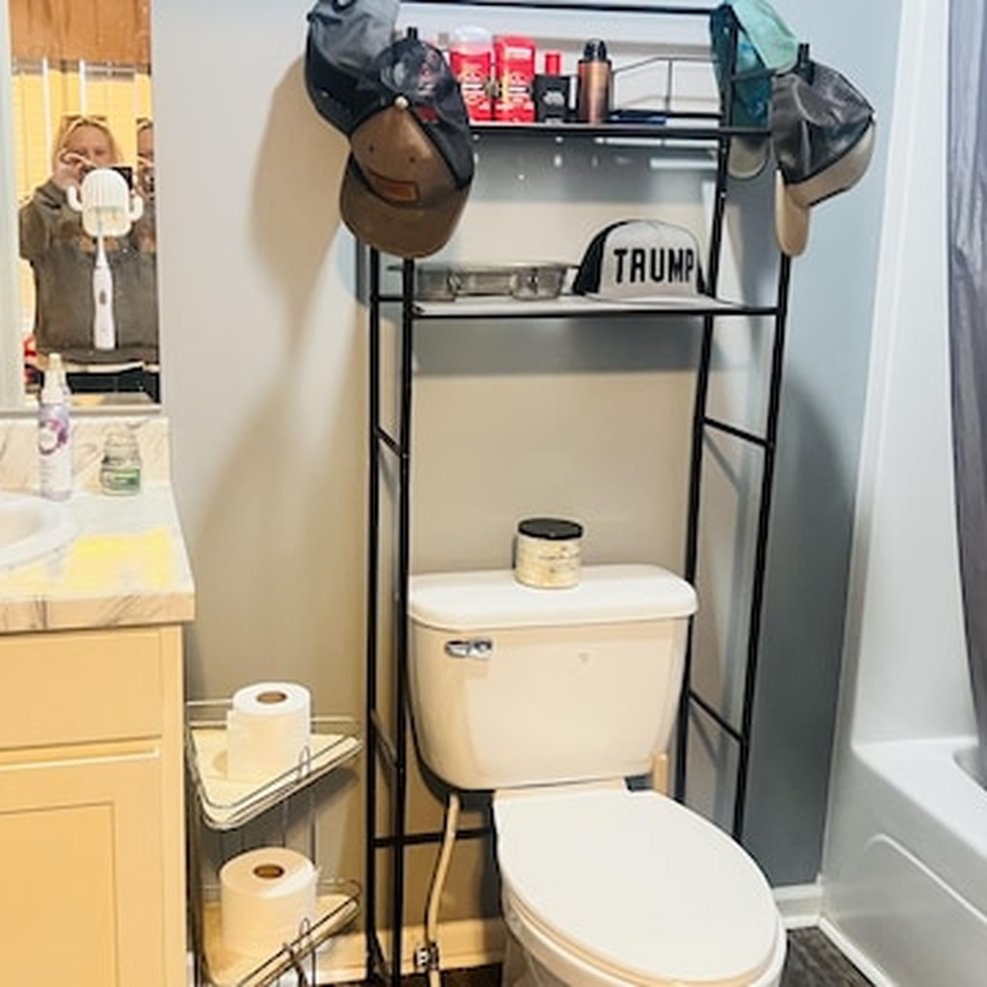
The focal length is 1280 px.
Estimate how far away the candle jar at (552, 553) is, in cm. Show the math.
Endpoints: (548, 517), (548, 589)
True size ≈ 11.3 cm
Size in the image = 589 - 517 = 72 px
Distance from the camera = focal length × true size / size in the image = 1280 × 11.3 / 72 = 200.9 cm
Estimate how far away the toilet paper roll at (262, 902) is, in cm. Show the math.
Endpoints: (267, 847), (266, 956)
True size ≈ 16.1 cm
Size in the image = √((267 - 266)² + (956 - 847)²) = 109 px
Distance from the camera = focal length × true size / size in the image = 1280 × 16.1 / 109 = 189.1 cm
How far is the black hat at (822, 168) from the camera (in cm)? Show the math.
Endpoints: (801, 55), (800, 256)
True size ≈ 28.8 cm
Size in the image = √((801 - 800)² + (256 - 55)²) = 201 px
Distance from the camera = focal length × true size / size in the image = 1280 × 28.8 / 201 = 183.4 cm
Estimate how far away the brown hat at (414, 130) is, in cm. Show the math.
Endpoints: (415, 28), (371, 248)
True size ≈ 30.2 cm
Size in the image = √((415 - 371)² + (248 - 28)²) = 224 px
Distance from the camera = focal length × true size / size in the image = 1280 × 30.2 / 224 = 172.6 cm
